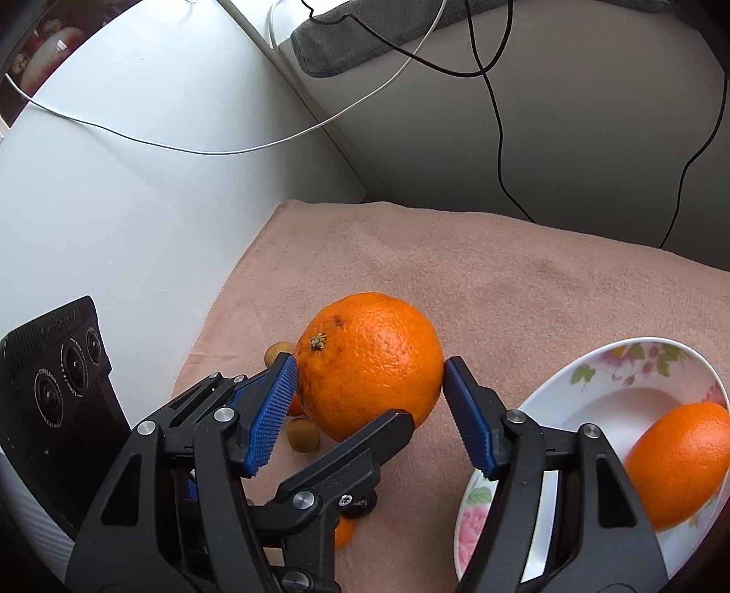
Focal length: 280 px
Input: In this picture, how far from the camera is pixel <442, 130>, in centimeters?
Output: About 29 cm.
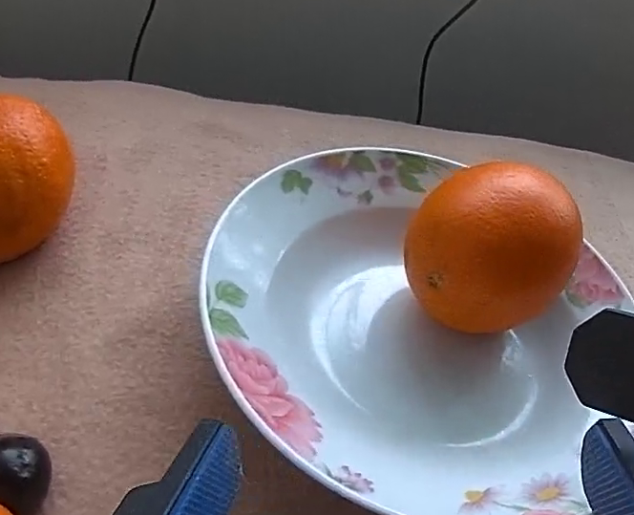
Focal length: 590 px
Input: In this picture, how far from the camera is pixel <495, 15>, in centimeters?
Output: About 44 cm.
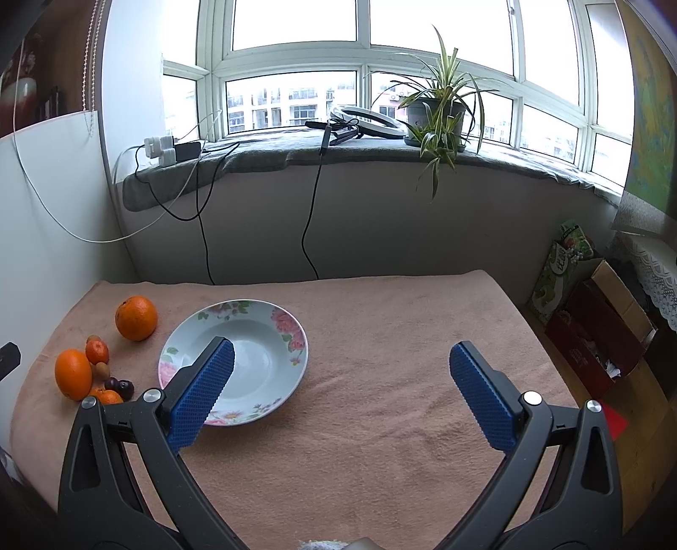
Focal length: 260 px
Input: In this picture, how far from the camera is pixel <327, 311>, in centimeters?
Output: About 36 cm.
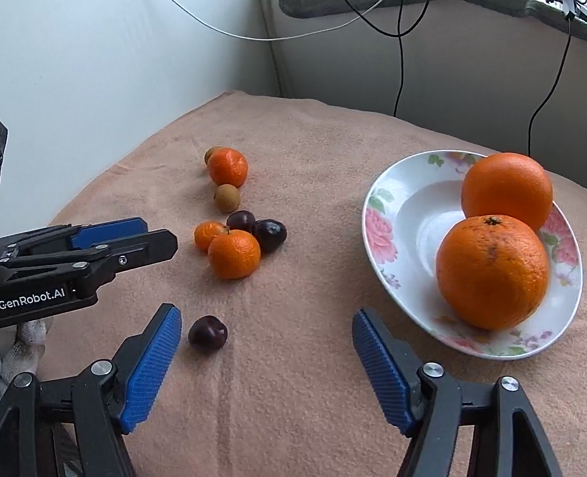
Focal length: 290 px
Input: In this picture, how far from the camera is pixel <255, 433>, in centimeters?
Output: About 14 cm.
